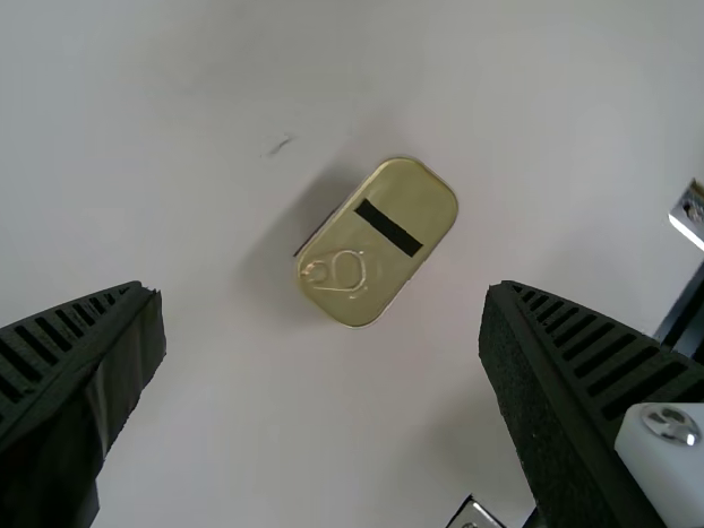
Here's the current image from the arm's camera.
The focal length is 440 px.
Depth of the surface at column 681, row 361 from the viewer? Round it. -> Maybe 8 cm.
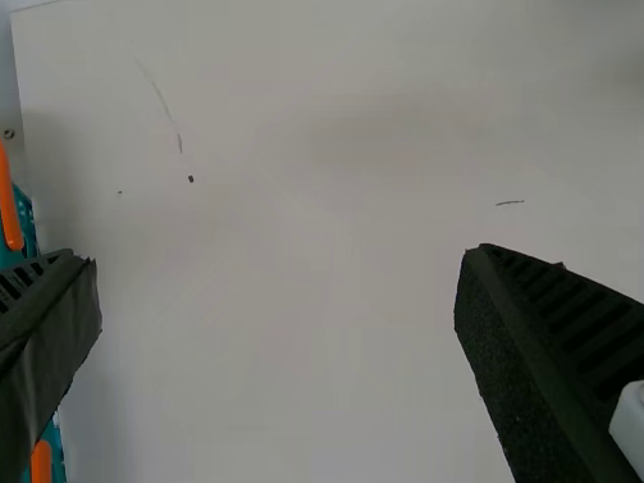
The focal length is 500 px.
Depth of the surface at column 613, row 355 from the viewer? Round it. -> Maybe 8 cm.
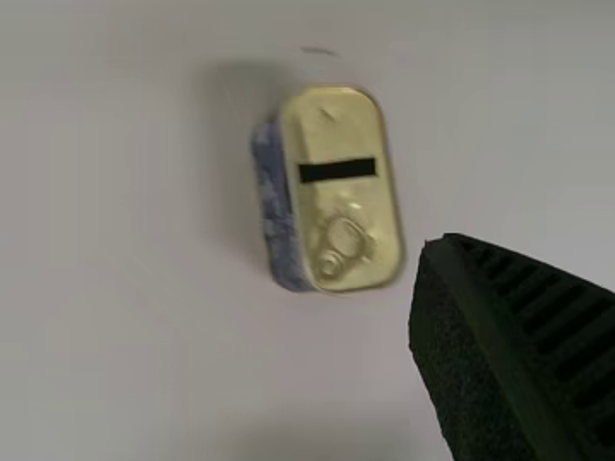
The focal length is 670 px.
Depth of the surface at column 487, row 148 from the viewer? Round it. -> Maybe 43 cm.
